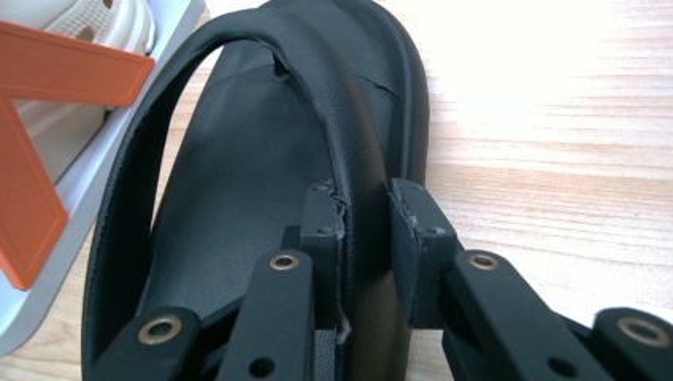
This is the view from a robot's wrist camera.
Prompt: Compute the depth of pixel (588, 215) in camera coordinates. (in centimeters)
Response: 12.8 cm

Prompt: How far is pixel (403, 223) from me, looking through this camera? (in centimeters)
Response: 8.1 cm

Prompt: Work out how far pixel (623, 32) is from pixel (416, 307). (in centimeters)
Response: 17.2 cm

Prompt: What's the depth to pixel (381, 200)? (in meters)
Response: 0.094 m

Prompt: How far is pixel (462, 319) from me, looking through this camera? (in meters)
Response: 0.066 m

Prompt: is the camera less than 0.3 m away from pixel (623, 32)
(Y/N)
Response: Y

